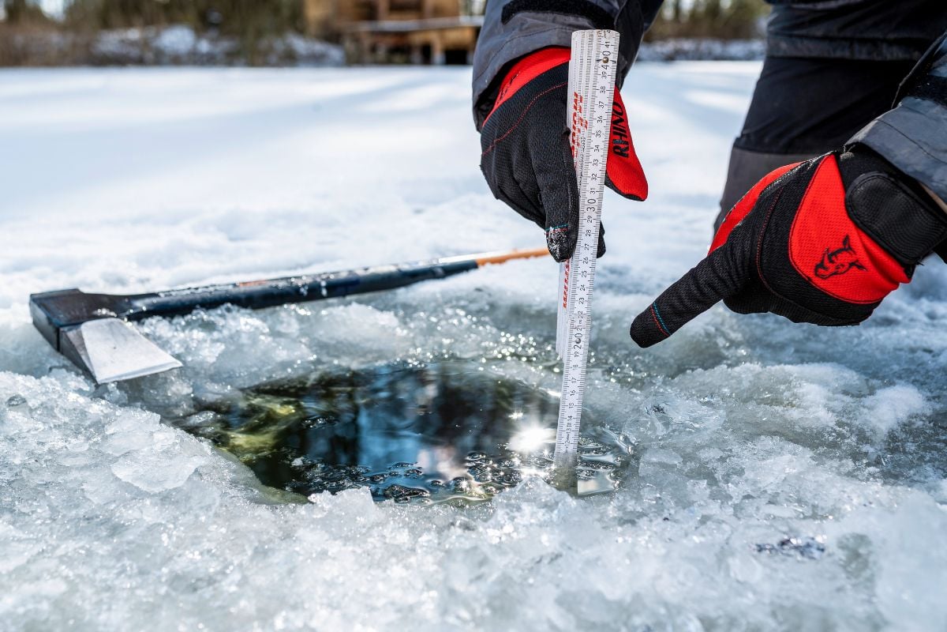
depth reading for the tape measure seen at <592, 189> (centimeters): 67.6
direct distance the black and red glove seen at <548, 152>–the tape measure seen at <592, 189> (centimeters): 4.3
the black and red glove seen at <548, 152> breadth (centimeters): 11.0
